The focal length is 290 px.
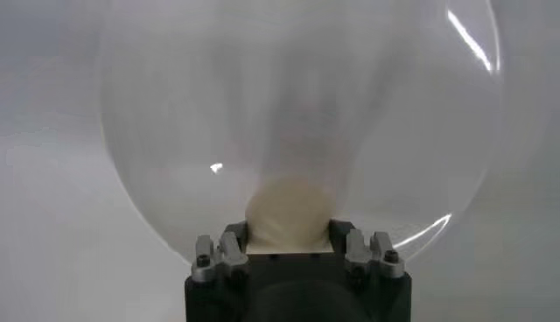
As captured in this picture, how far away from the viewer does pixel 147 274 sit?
0.27 metres

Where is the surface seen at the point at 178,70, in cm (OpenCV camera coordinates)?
(-8.3, -7.7, 23.0)

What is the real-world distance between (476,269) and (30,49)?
0.44 meters

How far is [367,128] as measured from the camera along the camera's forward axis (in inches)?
9.82

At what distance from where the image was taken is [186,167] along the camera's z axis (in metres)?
0.24

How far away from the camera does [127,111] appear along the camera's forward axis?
22.3cm

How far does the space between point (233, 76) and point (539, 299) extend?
0.37 metres

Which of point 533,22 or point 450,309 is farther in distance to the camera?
point 450,309

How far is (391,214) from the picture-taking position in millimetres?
263

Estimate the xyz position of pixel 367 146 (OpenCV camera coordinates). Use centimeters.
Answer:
(7.5, -1.7, 25.3)

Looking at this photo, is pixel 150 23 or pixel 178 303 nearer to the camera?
pixel 150 23

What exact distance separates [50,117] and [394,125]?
291mm

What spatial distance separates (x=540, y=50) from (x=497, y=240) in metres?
0.18

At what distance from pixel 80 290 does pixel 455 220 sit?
352 millimetres

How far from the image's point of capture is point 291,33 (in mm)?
233

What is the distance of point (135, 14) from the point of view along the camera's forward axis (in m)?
0.21

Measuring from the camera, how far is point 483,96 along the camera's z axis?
9.35 inches

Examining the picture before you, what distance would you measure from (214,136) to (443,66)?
19.9 cm

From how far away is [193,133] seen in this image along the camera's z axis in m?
0.24

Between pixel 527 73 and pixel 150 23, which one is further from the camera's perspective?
pixel 527 73

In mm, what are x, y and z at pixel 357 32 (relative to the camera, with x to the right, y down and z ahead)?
(62, -109, 234)
